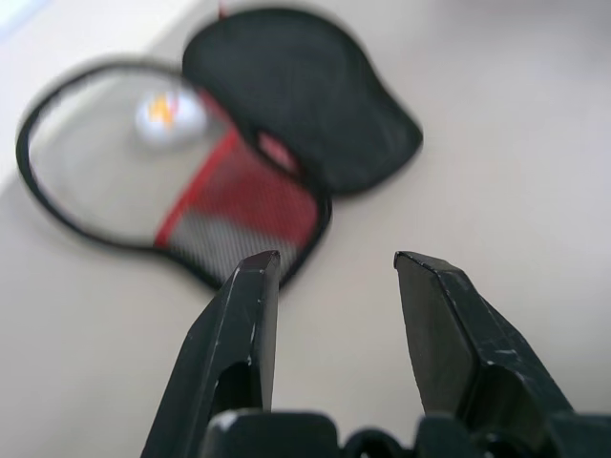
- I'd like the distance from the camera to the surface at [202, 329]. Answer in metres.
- approx. 0.067 metres
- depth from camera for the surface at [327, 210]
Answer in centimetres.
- approx. 27.9 centimetres
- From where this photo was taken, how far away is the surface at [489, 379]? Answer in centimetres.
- approx. 6.1 centimetres
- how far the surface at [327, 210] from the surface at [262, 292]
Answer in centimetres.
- approx. 20.9 centimetres
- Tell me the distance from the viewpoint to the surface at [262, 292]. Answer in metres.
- approx. 0.073 metres
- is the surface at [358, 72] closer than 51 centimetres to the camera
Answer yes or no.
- yes
